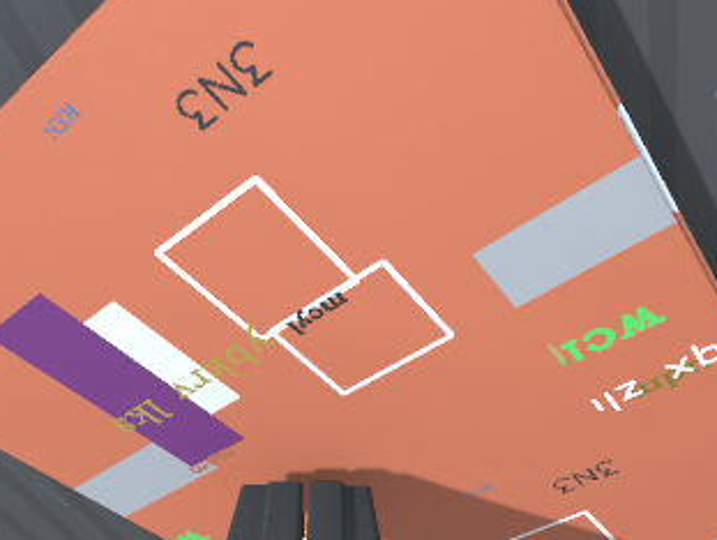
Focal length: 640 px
Does the spot at pixel (411, 435) or the spot at pixel (321, 107) sit farther from the camera?
The spot at pixel (411, 435).
Does the spot at pixel (494, 490) or the spot at pixel (455, 361) sit farther from the camera?
The spot at pixel (494, 490).
Does the spot at pixel (81, 462) or the book at (346, 261) sit farther from the camera?
The spot at pixel (81, 462).
